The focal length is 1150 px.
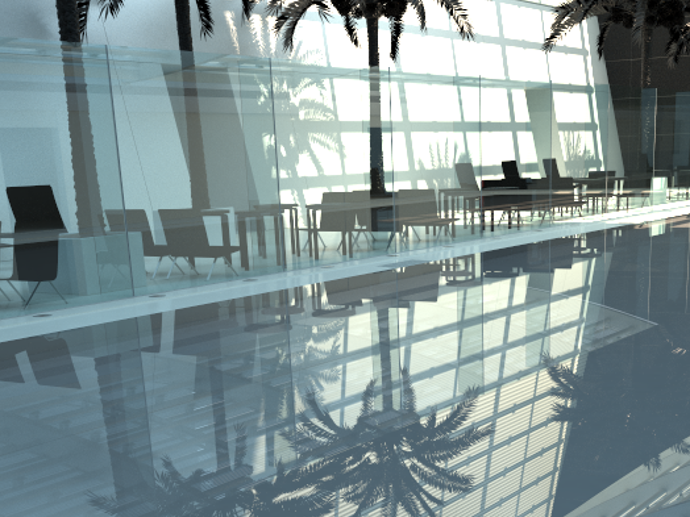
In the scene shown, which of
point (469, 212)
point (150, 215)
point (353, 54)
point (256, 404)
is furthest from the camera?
point (353, 54)

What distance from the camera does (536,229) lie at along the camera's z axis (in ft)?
73.5

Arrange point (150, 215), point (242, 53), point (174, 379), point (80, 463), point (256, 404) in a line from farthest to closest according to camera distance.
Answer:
point (242, 53) > point (150, 215) > point (174, 379) > point (256, 404) > point (80, 463)

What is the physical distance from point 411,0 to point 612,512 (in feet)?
67.1

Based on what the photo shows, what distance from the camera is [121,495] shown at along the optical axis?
548 cm

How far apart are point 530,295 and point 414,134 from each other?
21.1 ft

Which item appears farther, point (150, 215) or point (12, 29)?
point (12, 29)

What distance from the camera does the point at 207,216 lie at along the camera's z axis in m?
14.7

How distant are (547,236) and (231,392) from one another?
45.8 feet

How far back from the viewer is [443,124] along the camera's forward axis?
1939 cm

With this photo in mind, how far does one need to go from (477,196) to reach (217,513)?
51.6 ft

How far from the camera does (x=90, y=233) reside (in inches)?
515

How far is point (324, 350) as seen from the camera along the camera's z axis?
955 cm

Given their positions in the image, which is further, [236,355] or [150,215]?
[150,215]

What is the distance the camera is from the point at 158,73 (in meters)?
14.0

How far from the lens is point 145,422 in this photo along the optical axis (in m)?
7.08

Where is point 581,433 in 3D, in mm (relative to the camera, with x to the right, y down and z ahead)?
(1311, 941, 6309)

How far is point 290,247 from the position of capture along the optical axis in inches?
631

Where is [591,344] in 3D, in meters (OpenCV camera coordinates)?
(1.99, 0.66, 9.32)

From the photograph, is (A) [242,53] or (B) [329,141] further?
(A) [242,53]

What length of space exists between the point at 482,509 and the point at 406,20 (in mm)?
27703

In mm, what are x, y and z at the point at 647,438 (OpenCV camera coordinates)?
(1635, 943, 6122)

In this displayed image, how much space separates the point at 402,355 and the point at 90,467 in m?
3.58
